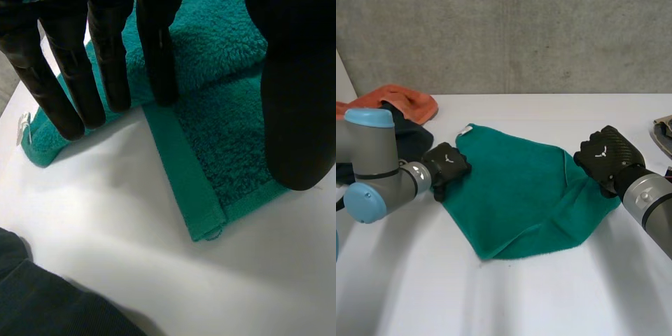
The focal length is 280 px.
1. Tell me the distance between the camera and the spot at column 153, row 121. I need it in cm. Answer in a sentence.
Seen from the camera, the spot at column 153, row 121 lies at a depth of 16.7 cm.
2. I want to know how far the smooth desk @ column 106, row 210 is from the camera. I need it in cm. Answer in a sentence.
Measured from the camera, the smooth desk @ column 106, row 210 is 16.6 cm away.
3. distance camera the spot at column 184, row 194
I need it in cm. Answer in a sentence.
The z-distance from the camera to the spot at column 184, row 194 is 12.9 cm.
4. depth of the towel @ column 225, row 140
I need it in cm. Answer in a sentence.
The towel @ column 225, row 140 appears at a camera distance of 13.0 cm.
